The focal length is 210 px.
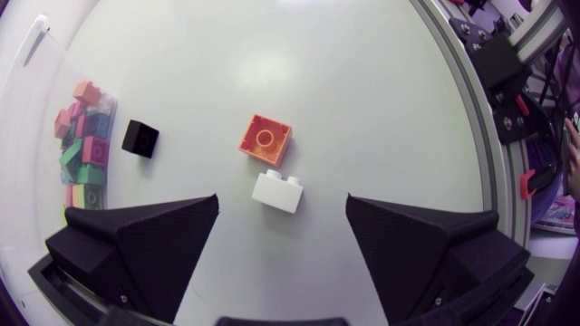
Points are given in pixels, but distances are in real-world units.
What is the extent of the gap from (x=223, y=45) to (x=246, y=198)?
170 millimetres

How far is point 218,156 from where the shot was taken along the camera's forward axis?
0.180m

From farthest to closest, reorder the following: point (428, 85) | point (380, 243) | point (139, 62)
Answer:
point (139, 62), point (428, 85), point (380, 243)

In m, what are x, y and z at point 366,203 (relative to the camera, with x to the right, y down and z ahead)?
(0.038, 0.025, 0.084)

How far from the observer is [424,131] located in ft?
0.541

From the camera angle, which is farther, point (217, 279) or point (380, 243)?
point (217, 279)

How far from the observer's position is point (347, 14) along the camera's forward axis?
0.204m

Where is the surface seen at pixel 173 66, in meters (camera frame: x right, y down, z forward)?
(-0.131, -0.099, 0.212)

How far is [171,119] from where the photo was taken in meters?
0.195

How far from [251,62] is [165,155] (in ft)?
0.428

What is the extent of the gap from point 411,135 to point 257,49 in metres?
0.179

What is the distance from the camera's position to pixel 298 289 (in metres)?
0.147

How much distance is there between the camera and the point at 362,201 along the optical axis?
8.9cm

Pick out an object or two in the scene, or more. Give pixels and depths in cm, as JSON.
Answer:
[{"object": "white brick", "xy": [275, 191], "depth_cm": 13.8}, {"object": "orange brick", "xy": [265, 140], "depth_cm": 16.4}, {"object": "black brick", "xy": [140, 137], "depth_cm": 16.7}]

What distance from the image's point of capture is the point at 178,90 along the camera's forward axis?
0.202m

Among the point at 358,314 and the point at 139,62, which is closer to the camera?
the point at 358,314

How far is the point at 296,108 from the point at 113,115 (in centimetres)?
24.1

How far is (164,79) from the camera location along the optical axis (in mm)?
209
